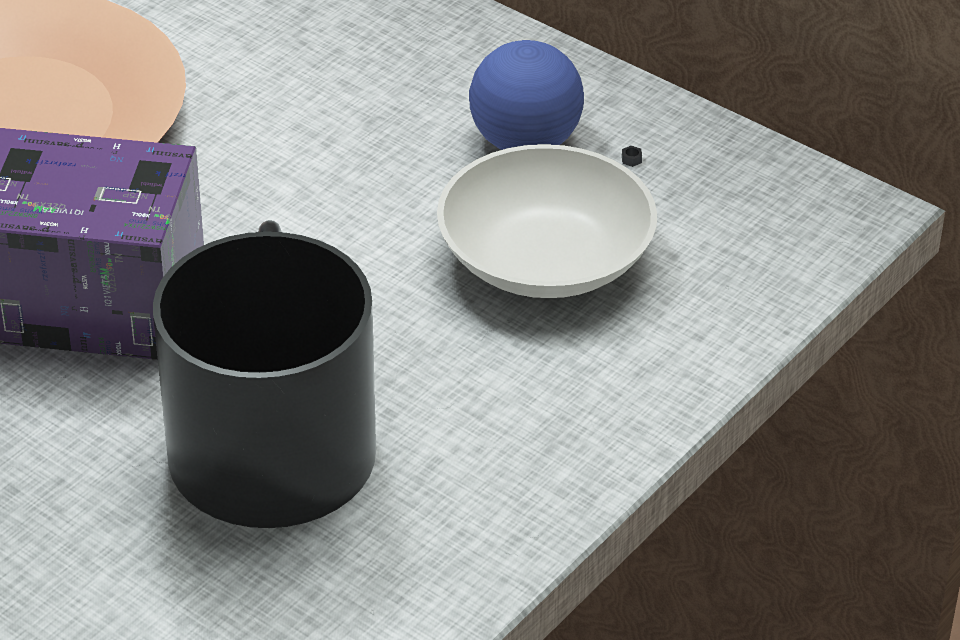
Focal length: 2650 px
What's the distance to the ball at pixel (x=526, y=95) from the camera position?
Answer: 128 cm.
How far off is the nut at pixel (x=629, y=153) from whoever took this picture?
Answer: 132 cm.
Depth-wise, the bowl at pixel (x=546, y=219) or the mug at pixel (x=267, y=419): which comes first?
Answer: The mug.
